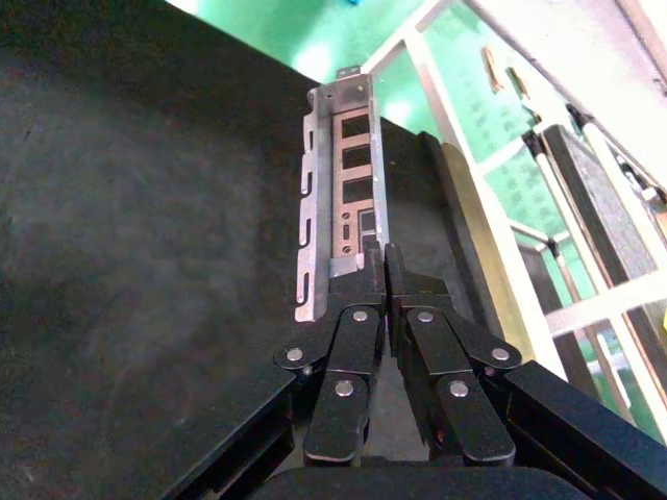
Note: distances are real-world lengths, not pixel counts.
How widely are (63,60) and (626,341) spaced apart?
92.2cm

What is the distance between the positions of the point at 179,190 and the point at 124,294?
2.32 inches

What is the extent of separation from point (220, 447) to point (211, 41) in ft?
0.838

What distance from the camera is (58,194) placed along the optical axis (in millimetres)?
174

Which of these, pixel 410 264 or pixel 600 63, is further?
pixel 410 264

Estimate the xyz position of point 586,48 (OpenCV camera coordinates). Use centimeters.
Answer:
(8.3, -6.7, 14.5)

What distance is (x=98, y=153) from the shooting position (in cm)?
19.3

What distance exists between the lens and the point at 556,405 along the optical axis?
0.089 m

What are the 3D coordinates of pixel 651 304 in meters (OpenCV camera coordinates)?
(0.588, 0.101, 0.800)

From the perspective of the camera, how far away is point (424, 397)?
0.104 metres

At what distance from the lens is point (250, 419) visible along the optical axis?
0.292 ft

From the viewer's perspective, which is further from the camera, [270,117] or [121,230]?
[270,117]

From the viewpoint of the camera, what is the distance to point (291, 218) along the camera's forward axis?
253 mm

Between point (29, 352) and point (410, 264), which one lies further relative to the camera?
point (410, 264)

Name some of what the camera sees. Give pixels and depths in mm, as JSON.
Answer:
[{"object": "black container", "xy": [102, 272], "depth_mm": 172}]

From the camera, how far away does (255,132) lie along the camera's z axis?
0.265m

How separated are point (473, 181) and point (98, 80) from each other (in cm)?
31.8

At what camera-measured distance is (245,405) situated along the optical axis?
9.2 centimetres
